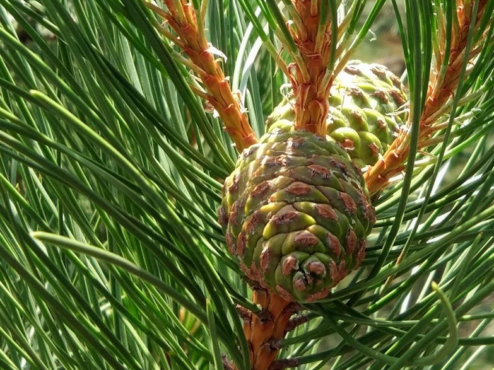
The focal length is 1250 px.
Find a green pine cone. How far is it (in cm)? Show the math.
Location: (296, 213)
Endpoints: (282, 132), (311, 300)
Size in the image = √((311 - 282)² + (300 - 132)²) = 170 px
True size ≈ 7.1 cm
Distance from the camera = focal length · true size / size in the image = 1250 · 7.1 / 170 = 52.2 cm
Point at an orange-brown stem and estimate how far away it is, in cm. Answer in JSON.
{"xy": [309, 21], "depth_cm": 54.5}
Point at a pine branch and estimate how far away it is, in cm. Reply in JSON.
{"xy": [436, 83], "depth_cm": 57.3}
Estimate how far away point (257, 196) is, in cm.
52.0
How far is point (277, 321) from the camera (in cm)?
56.9
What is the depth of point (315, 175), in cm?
52.0
